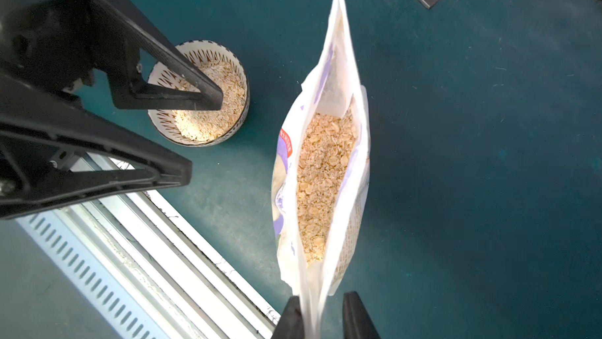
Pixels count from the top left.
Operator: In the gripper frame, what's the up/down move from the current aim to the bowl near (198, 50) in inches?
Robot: 4.2in up
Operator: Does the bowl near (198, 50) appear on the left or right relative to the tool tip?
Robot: Left
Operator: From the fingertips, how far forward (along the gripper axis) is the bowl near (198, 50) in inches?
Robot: 9.2in
